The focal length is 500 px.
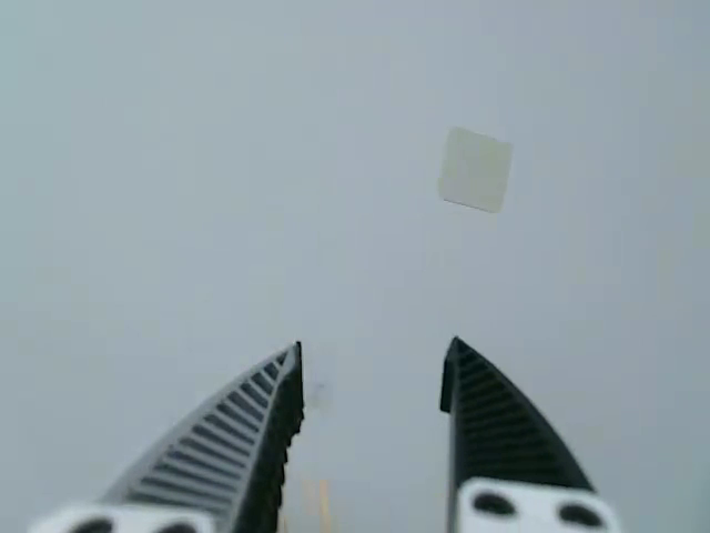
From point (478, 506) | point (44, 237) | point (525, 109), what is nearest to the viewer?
point (478, 506)

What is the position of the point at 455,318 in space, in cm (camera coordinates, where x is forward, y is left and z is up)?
(39.6, -8.1, -4.0)

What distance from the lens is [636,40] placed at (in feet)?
1.263

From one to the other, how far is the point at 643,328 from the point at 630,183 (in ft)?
0.414

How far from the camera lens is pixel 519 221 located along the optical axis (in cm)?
39.5

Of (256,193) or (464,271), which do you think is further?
(464,271)

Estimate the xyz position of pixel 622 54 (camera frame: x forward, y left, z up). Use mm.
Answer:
(385, -207, 162)

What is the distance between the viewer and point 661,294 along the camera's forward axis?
43.1 centimetres

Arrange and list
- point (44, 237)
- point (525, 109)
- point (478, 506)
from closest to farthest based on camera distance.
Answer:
1. point (478, 506)
2. point (44, 237)
3. point (525, 109)

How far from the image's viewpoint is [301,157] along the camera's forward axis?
0.354 m

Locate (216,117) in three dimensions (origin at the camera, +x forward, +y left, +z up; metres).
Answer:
(0.337, 0.092, 0.101)

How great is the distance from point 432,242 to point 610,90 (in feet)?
0.598

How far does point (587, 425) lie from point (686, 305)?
5.36 inches

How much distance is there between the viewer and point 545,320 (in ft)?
1.358

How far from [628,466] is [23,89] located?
55.7cm

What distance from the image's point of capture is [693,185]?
1.365 feet

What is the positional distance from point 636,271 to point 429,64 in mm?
242

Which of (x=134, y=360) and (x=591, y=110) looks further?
(x=591, y=110)

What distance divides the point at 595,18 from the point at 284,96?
24.1cm

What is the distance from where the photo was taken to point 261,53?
340 mm

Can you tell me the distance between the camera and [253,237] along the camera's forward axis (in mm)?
352

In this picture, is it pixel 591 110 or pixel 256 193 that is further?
pixel 591 110

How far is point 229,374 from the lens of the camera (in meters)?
0.357
